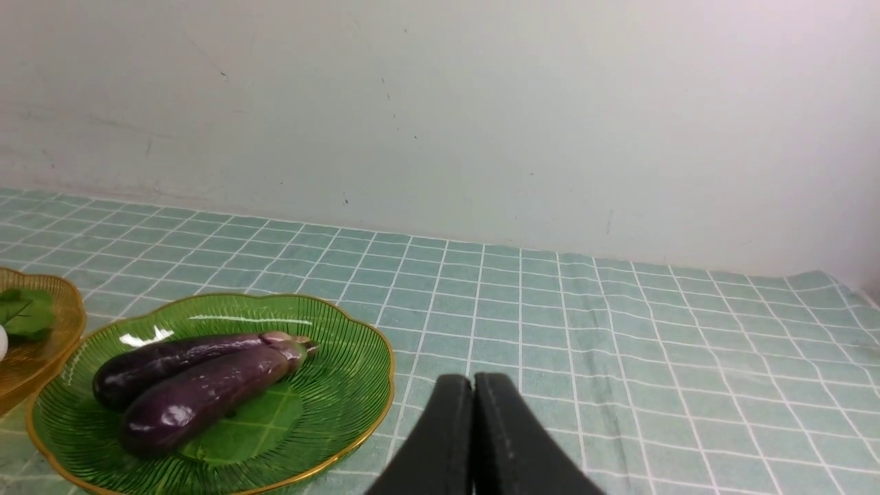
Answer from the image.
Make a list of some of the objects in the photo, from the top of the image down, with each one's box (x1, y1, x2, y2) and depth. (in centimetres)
1. brown bowl: [0, 267, 87, 415], 51.0 cm
2. green leafy vegetable: [0, 289, 55, 340], 54.5 cm
3. green plate: [27, 294, 394, 495], 48.8 cm
4. purple eggplant: [92, 331, 317, 412], 45.7 cm
5. purple eggplant: [118, 341, 308, 459], 42.6 cm

